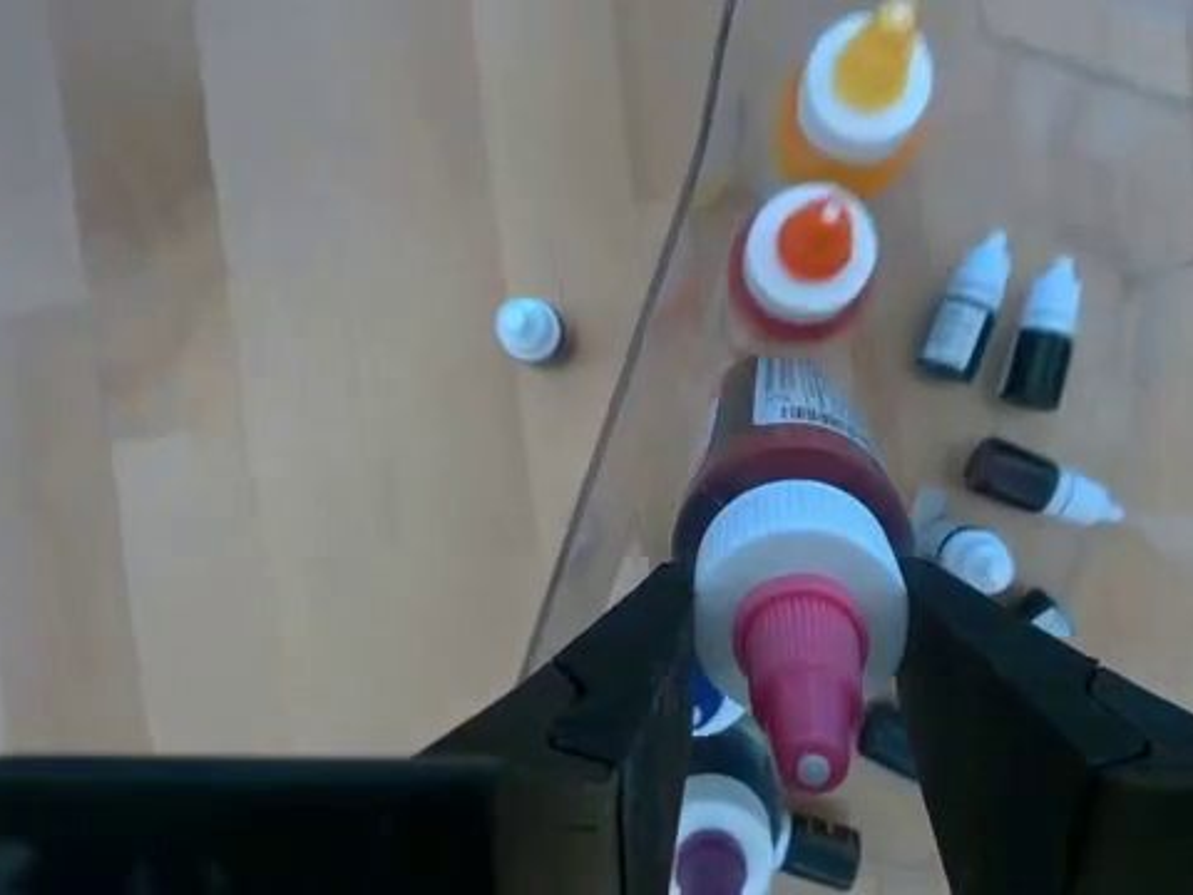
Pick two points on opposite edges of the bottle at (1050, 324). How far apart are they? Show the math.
Real size ≈ 4.9 cm
Endpoints: (1026, 409), (1069, 260)
Apparent size = √((1069 − 1026)² + (409 − 260)²) = 155 px
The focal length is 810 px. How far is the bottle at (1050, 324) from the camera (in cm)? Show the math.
Depth = focal length × real size / apparent size = 810 × 4.9 / 155 = 25.6 cm
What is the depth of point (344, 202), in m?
0.272
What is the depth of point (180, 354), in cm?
27.2
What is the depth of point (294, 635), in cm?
27.2
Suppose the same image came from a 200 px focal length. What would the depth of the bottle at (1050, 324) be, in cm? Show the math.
Depth = focal length × real size / apparent size = 200 × 4.9 / 155 = 6.3 cm
